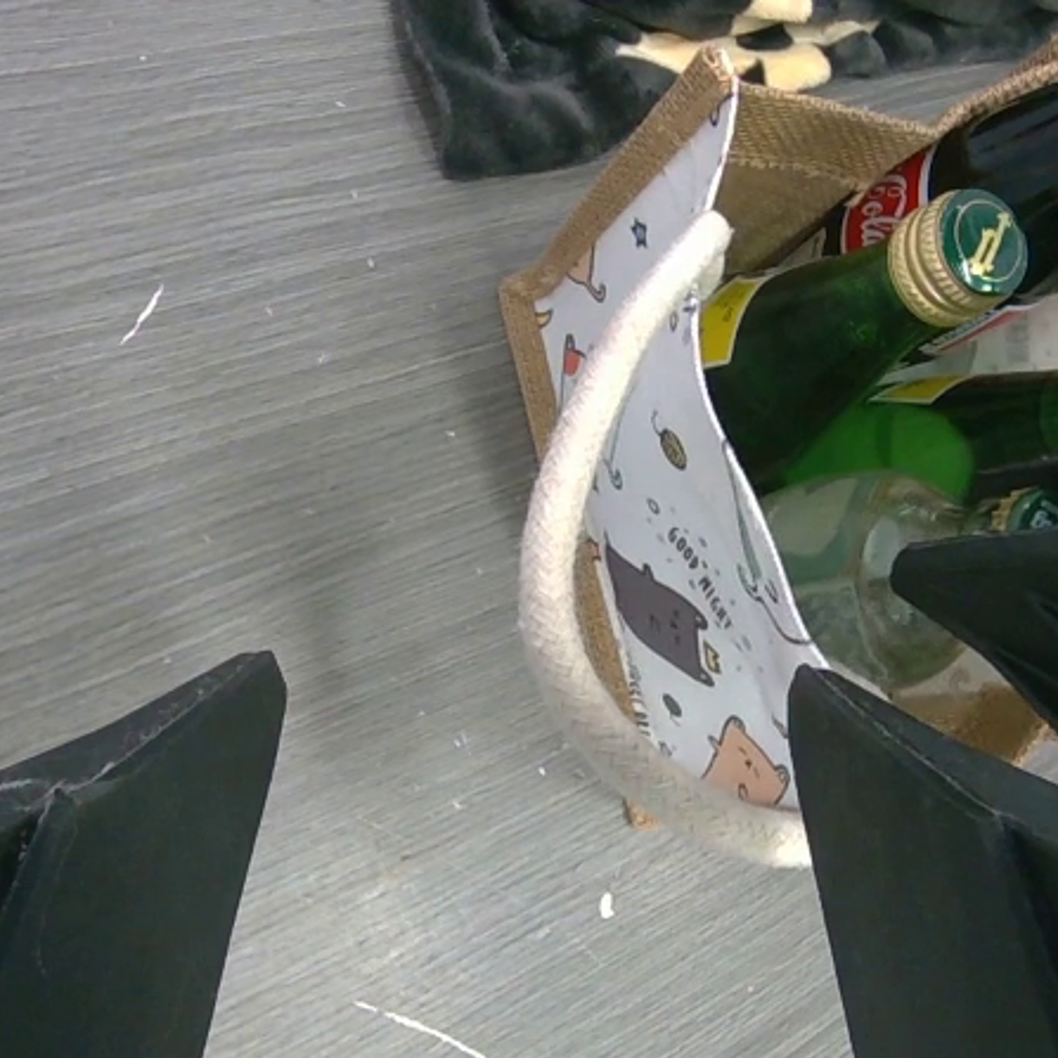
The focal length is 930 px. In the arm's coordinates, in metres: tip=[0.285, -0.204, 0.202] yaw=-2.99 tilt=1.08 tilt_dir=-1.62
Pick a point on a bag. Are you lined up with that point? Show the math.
Bag: pixel (666, 687)
Spot straight below the gripper: (533, 678)
Error right in the image ≈ 0.094 m
Error up in the image ≈ 0.006 m
Image right, in the arm's axes = (cos(yaw), sin(yaw)) = (cos(-2.99), sin(-2.99)) = (-0.989, -0.151)
Image up, in the arm's axes = (-sin(yaw), cos(yaw)) = (0.151, -0.989)
Move = error right · image right + error up · image up = 0.094 · (-0.989, -0.151) + 0.006 · (0.151, -0.989) = (-0.092, -0.020) m
Target = tip + move = (0.285, -0.204) + (-0.092, -0.020) = (0.193, -0.224) m
Length of the move = √((-0.092)² + (-0.020)²) = 0.094 m
Lined up (within 0.02 m)? 0.094 ≥ 0.02, so no
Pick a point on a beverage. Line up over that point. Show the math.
Beverage: pixel (843, 531)
Spot straight below the gripper: (533, 678)
Error right in the image ≈ 0.104 m
Error up in the image ≈ 0.043 m
Image right, in the arm's axes = (cos(yaw), sin(yaw)) = (cos(-2.99), sin(-2.99)) = (-0.989, -0.151)
Image up, in the arm's axes = (-sin(yaw), cos(yaw)) = (0.151, -0.989)
Move = error right · image right + error up · image up = 0.104 · (-0.989, -0.151) + 0.043 · (0.151, -0.989) = (-0.096, -0.058) m
Target = tip + move = (0.285, -0.204) + (-0.096, -0.058) = (0.189, -0.262) m
Length of the move = √((-0.096)² + (-0.058)²) = 0.112 m
Lined up before moving (within 0.02 m)? 0.112 ≥ 0.02, so no
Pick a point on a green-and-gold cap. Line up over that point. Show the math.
Green-and-gold cap: pixel (959, 249)
Spot straight below the gripper: (533, 678)
Error right in the image ≈ 0.096 m
Error up in the image ≈ 0.095 m
Image right, in the arm's axes = (cos(yaw), sin(yaw)) = (cos(-2.99), sin(-2.99)) = (-0.989, -0.151)
Image up, in the arm's axes = (-sin(yaw), cos(yaw)) = (0.151, -0.989)
Move = error right · image right + error up · image up = 0.096 · (-0.989, -0.151) + 0.095 · (0.151, -0.989) = (-0.081, -0.108) m
Target = tip + move = (0.285, -0.204) + (-0.081, -0.108) = (0.204, -0.312) m
Length of the move = √((-0.081)² + (-0.108)²) = 0.135 m
Lined up before moving (within 0.02 m)? 0.135 ≥ 0.02, so no
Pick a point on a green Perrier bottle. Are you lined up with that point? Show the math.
Green Perrier bottle: pixel (943, 427)
Spot straight below the gripper: (533, 678)
Error right in the image ≈ 0.152 m
Error up in the image ≈ 0.082 m
Image right, in the arm's axes = (cos(yaw), sin(yaw)) = (cos(-2.99), sin(-2.99)) = (-0.989, -0.151)
Image up, in the arm's axes = (-sin(yaw), cos(yaw)) = (0.151, -0.989)
Move = error right · image right + error up · image up = 0.152 · (-0.989, -0.151) + 0.082 · (0.151, -0.989) = (-0.138, -0.104) m
Target = tip + move = (0.285, -0.204) + (-0.138, -0.104) = (0.147, -0.308) m
Length of the move = √((-0.138)² + (-0.104)²) = 0.173 m
Lined up (within 0.02 m)? 0.173 ≥ 0.02, so no
